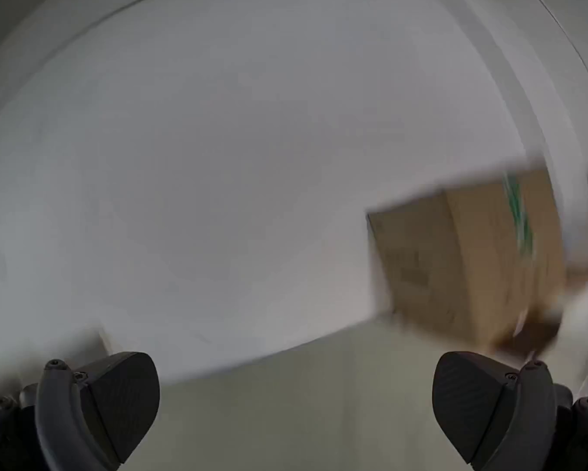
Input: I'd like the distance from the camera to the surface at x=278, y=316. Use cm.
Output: 107.7cm
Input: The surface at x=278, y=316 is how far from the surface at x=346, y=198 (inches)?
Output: 24.3in
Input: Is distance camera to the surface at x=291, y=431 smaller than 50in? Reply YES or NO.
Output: YES
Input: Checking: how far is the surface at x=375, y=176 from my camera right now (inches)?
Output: 42.9in
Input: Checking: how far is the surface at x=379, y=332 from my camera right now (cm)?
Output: 92.2cm
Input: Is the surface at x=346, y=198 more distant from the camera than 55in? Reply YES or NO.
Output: NO
